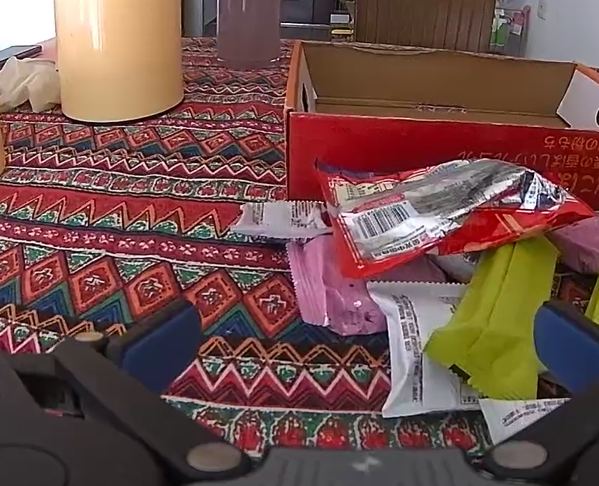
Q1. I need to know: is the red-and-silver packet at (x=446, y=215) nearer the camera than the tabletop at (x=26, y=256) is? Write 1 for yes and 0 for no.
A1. 1

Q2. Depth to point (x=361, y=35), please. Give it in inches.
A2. Roughly 52.1 in

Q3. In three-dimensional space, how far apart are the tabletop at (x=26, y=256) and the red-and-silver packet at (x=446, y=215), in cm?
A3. Roughly 25.9 cm

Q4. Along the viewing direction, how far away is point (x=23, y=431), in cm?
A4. Roughly 6.4 cm

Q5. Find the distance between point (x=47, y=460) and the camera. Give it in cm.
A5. Roughly 5.9 cm

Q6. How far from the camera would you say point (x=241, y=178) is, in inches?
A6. Roughly 15.9 in

